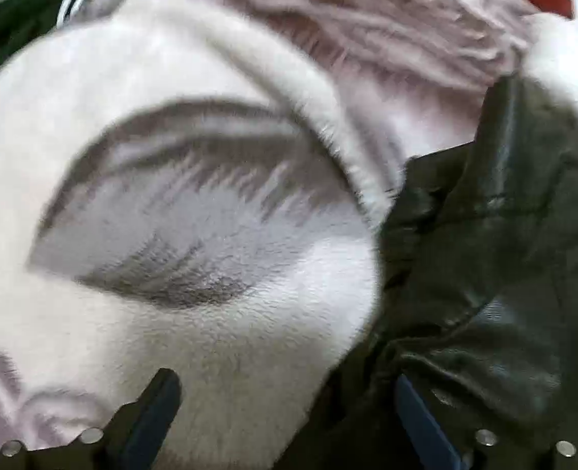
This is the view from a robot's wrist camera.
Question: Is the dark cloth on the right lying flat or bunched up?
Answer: It is bunched up, with visible folds and creases.

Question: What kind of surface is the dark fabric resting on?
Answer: A soft, plush patterned blanket.

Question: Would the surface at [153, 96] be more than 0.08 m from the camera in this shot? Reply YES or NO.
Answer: YES

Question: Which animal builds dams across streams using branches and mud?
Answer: Beavers build dams out of branches and mud.

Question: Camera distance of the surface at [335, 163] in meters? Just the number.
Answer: 0.177

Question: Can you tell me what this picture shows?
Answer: A close-up of a rumpled dark cloth lying on a fuzzy cream and grayish-pink patterned blanket, with the dark tips of a gripper at the bottom edge.

